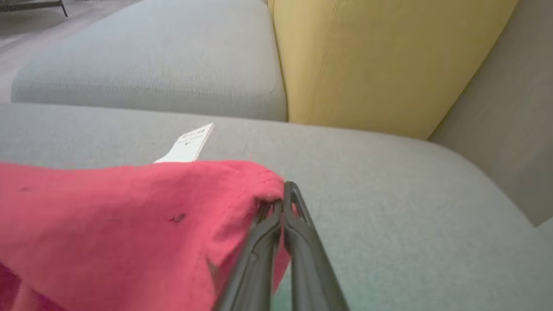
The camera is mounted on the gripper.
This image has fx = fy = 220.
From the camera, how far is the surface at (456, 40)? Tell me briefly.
From the lens, the surface at (456, 40) is about 33.9 centimetres away.
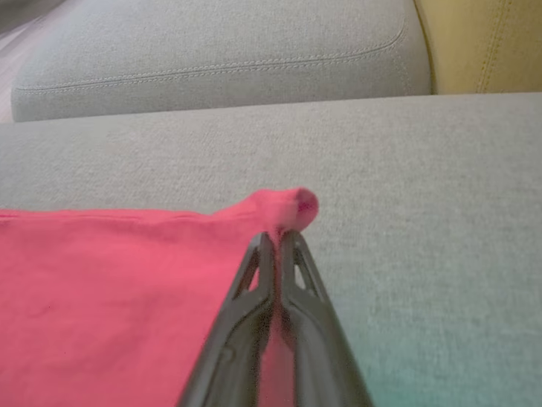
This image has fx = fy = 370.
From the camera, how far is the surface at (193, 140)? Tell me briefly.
From the lens, the surface at (193, 140) is about 25.7 centimetres away.
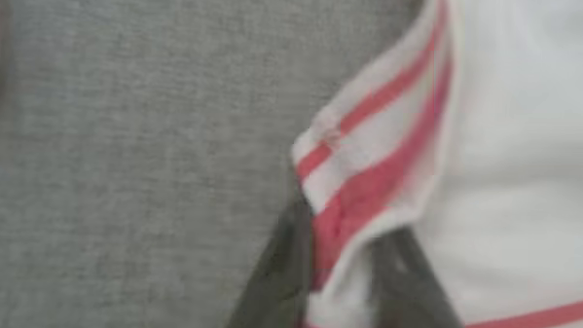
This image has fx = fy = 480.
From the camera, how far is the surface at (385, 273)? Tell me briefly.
From the lens, the surface at (385, 273) is about 8.2 centimetres away.
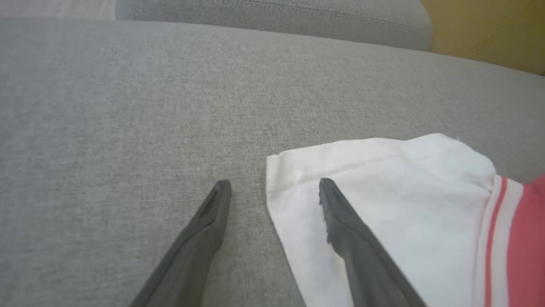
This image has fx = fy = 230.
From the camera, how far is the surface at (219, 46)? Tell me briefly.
From the lens, the surface at (219, 46) is about 17.4 centimetres away.
